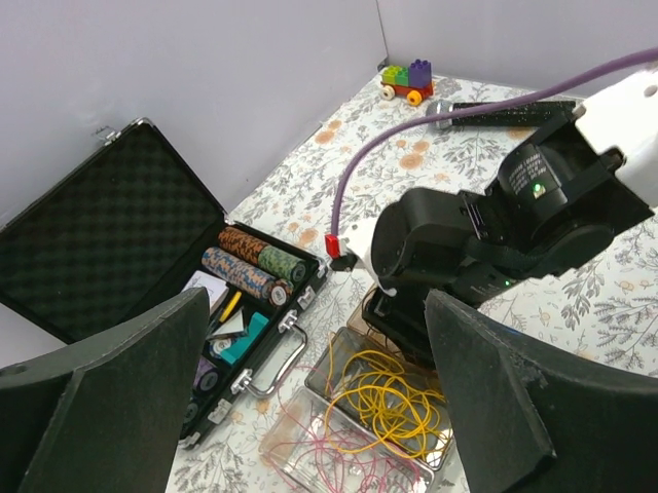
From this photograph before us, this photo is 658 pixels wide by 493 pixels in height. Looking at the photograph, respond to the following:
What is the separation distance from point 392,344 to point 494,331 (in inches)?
14.59

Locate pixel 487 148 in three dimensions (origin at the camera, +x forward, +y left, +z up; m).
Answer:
(0.666, -0.277, 0.169)

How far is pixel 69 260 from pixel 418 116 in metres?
0.635

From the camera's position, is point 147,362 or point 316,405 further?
point 316,405

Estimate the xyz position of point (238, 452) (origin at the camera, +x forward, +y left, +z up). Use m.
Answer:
(0.479, 0.099, -0.242)

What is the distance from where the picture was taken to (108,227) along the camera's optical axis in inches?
22.41

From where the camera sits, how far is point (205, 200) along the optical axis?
0.660 m

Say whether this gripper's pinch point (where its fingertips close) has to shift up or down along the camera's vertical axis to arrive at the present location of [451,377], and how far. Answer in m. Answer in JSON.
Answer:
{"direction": "down", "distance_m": 0.020}

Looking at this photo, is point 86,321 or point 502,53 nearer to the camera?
point 86,321

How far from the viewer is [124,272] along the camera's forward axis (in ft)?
1.959

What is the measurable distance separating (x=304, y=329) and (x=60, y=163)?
1.315ft

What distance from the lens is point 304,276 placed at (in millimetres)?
588

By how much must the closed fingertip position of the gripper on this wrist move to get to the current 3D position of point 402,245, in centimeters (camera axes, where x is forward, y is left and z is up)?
(12.8, -5.7, 2.1)

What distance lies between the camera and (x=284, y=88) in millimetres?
761

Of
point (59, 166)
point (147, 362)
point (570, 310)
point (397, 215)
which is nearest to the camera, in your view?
point (147, 362)

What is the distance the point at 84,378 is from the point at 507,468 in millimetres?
87

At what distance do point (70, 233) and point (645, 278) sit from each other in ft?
2.370

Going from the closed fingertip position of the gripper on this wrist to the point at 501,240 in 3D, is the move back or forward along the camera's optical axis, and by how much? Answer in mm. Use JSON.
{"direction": "forward", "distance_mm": 121}

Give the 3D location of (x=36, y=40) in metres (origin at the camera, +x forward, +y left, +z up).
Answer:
(0.475, 0.339, 0.250)

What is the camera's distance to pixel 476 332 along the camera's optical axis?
10.2 cm

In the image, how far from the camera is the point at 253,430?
0.490m

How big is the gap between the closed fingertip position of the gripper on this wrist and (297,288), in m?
0.410

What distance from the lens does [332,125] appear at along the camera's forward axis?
2.727ft

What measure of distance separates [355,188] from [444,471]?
17.57 inches

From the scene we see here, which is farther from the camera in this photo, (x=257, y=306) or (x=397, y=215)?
(x=257, y=306)

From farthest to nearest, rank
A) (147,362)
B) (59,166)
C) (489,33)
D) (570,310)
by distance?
(489,33) → (59,166) → (570,310) → (147,362)

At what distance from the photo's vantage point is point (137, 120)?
56.4cm
